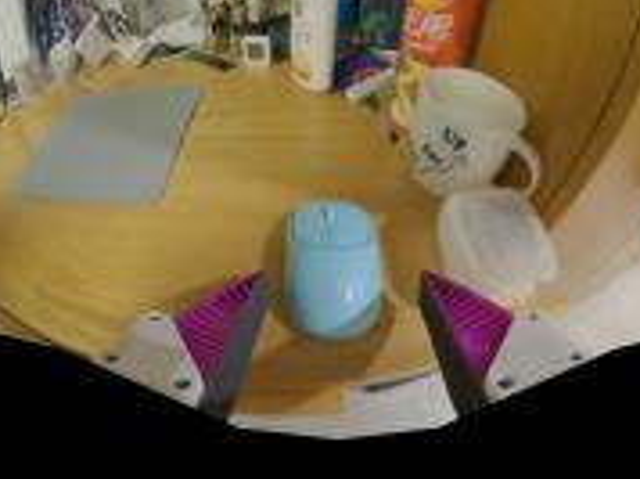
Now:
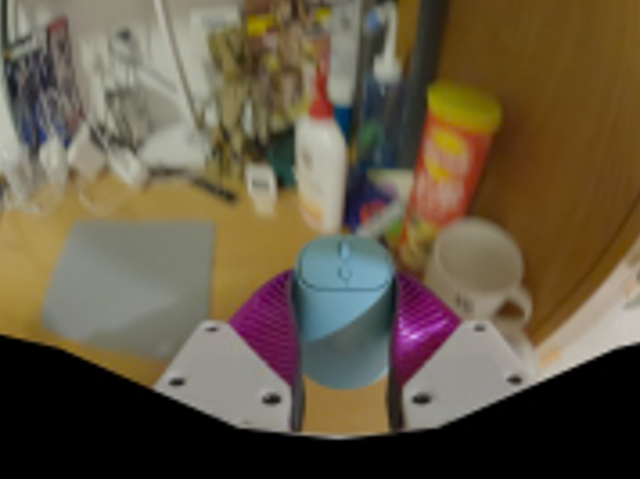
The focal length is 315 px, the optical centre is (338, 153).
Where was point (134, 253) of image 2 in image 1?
[121, 113]
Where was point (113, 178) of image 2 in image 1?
[116, 61]
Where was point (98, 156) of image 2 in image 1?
[104, 42]
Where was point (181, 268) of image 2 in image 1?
[163, 120]
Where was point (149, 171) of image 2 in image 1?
[150, 49]
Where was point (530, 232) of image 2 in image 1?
[530, 80]
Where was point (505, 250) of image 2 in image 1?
[505, 98]
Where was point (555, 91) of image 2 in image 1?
out of view
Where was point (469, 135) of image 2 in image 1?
out of view
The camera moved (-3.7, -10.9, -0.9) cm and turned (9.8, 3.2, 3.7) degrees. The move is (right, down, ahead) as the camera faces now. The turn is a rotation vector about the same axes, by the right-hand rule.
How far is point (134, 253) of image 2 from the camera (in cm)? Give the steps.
In image 1: (121, 113)
Lens distortion: too large to triangulate
Estimated depth ≈ 33.7 cm
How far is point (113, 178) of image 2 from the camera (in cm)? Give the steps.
In image 1: (116, 61)
Lens distortion: too large to triangulate
Estimated depth ≈ 46.5 cm
